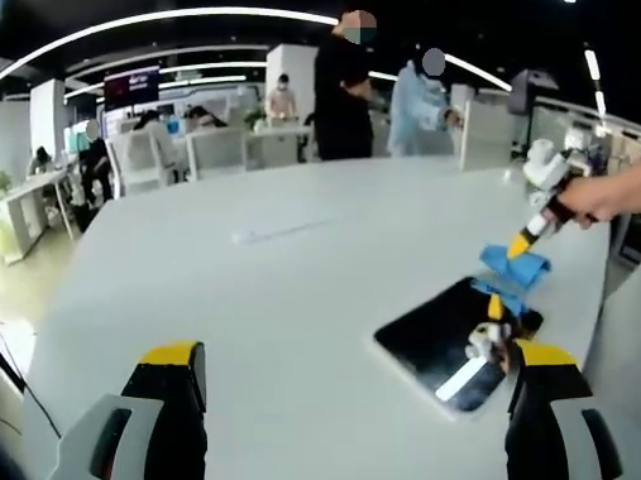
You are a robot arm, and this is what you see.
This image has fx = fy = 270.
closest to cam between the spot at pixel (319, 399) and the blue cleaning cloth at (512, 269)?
spot at pixel (319, 399)
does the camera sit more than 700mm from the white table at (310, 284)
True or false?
false
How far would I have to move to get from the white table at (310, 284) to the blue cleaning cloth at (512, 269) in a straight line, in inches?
13.4
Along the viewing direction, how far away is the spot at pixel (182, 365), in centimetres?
8.5
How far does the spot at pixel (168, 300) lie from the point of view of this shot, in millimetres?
375
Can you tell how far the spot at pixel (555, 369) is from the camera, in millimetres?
61
